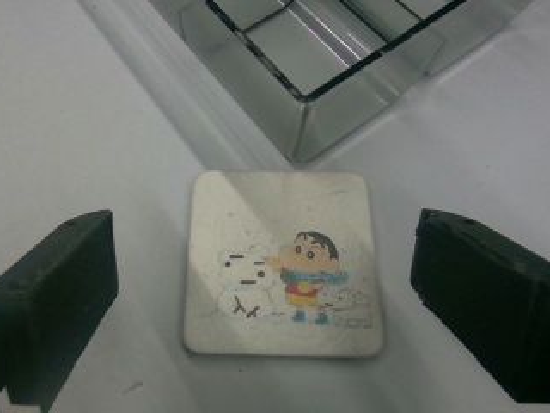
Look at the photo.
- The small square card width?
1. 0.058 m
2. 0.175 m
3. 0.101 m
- 1
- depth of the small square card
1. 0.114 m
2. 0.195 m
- 1
